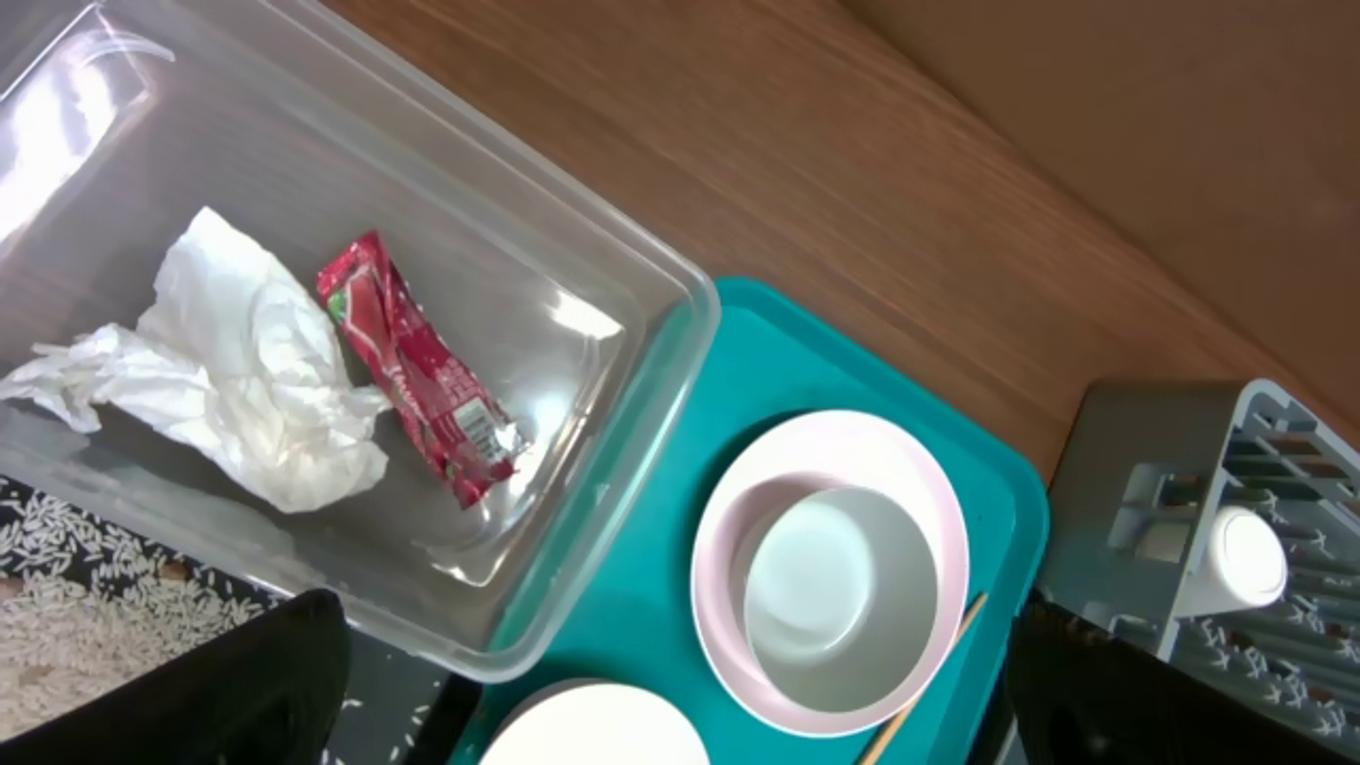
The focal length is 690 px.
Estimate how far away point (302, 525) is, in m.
0.32
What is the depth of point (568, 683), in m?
0.33
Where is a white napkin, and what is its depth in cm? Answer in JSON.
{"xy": [224, 372], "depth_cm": 28.4}
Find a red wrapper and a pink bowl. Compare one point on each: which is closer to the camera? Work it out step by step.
Red wrapper: pixel (460, 428), depth ≈ 33.8 cm
Pink bowl: pixel (834, 449), depth ≈ 41.7 cm
Compare the depths: 33.8 < 41.7
Answer: red wrapper
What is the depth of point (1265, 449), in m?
0.44
